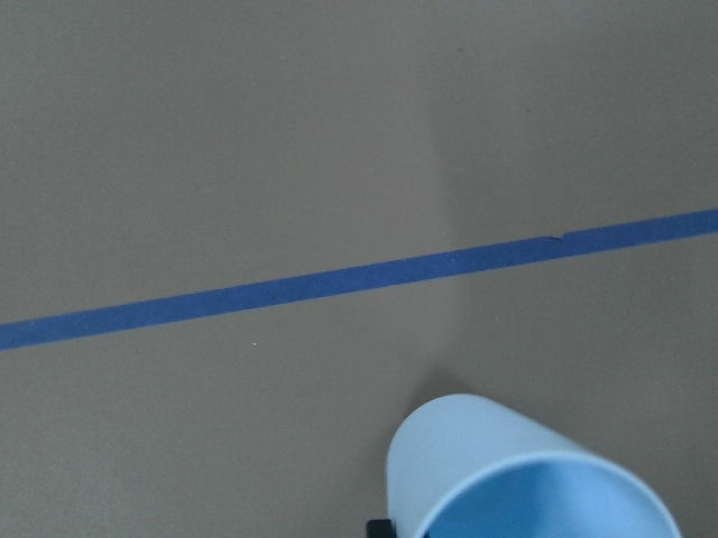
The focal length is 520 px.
Query: From this vantage point, how far off is the spot at pixel 213,101? A rough figure will do.
Result: 199 millimeters.
Query: From this vantage point, how far off is the spot at pixel 512,263? A rough figure will do.
Result: 215 millimeters.
Query: From this vantage point, how far off is the spot at pixel 199,209? A rough figure will do.
Result: 203 millimeters.
Query: From this vantage point, how far off is the spot at pixel 397,509? A rough figure will do.
Result: 174 millimeters.
Query: From this vantage point, how far off is the spot at pixel 269,482? A rough figure will do.
Result: 217 millimeters.
Query: From this vantage point, how far off is the spot at pixel 527,336? A rough figure will do.
Result: 219 millimeters.
Query: Depth estimate for the spot at pixel 319,326, please. A rough figure will do.
Result: 212 millimeters.
